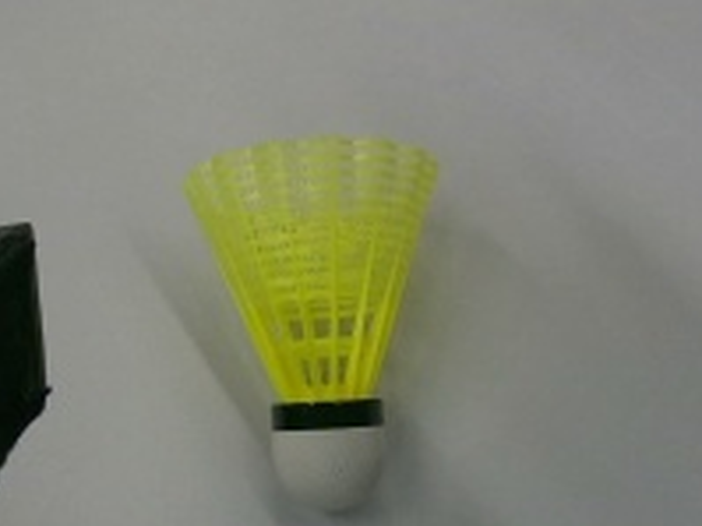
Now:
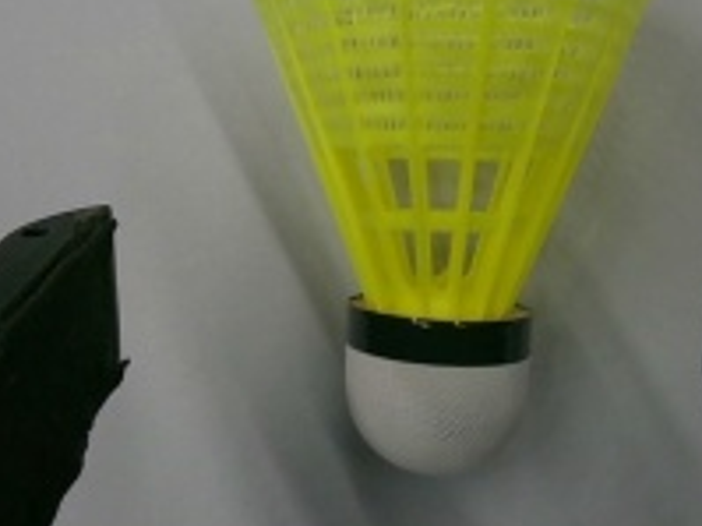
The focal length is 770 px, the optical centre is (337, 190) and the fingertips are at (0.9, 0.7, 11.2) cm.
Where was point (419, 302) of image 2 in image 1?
[314, 394]
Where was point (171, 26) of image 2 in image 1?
[136, 248]
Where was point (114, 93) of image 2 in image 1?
[97, 292]
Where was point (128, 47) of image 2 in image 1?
[106, 263]
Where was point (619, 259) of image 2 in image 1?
[438, 368]
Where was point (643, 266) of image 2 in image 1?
[453, 370]
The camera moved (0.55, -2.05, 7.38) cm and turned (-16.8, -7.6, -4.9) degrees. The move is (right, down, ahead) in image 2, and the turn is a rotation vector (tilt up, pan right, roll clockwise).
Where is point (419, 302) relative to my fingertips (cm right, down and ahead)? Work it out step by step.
In image 1: (314, 394)
Lens distortion: small
Corrected for the turn = (314, 394) rotated by (16.8, 7.6, 4.9) degrees = (409, 166)
Disparity in y = 166 - 302 = -136 px
Pixels from centre = 166 - 190 = -24 px
Depth = (focal length * move down - pixels from centre * move ahead) / disparity = (770 * (-2.05) - (-24) * 7.38) / (-136) = (-1578.5 - (-177.12)) / (-136) = -1401.38 / (-136) = 10.3 cm
Right of the camera = (x - centre x) * depth / focal length = (419 - 337) * 10.3 / 770 = 1.1 cm
Down from the camera = (y - centre y) * depth / focal length = (302 - 190) * 10.3 / 770 = 1.5 cm
From the fingertips = (right, down, depth) - fingertips = (1.1, 1.5, 10.3) - (0.9, 0.7, 11.2) = (0.2, 0.8, -0.9) cm
Between the fingers? yes
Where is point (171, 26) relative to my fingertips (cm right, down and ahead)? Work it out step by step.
In image 1: (136, 248)
Lens distortion: small
Corrected for the turn = (136, 248) rotated by (16.8, 7.6, 4.9) degrees = (245, 8)
Disparity in x = 245 - 171 = 74 px
Pixels from centre = 245 - 337 = -92 px
Depth = (focal length * move right - pixels from centre * move ahead) / disparity = (770 * 0.55 - (-92) * 7.38) / 74 = (423.5 - (-678.96)) / 74 = 1102.46 / 74 = 14.9 cm
Right of the camera = (x - centre x) * depth / focal length = (171 - 337) * 14.9 / 770 = -3.2 cm
Down from the camera = (y - centre y) * depth / focal length = (26 - 190) * 14.9 / 770 = -3.2 cm
From the fingertips = (right, down, depth) - fingertips = (-3.2, -3.2, 14.9) - (0.9, 0.7, 11.2) = (-4.1, -3.9, 3.7) cm
Between the fingers? no
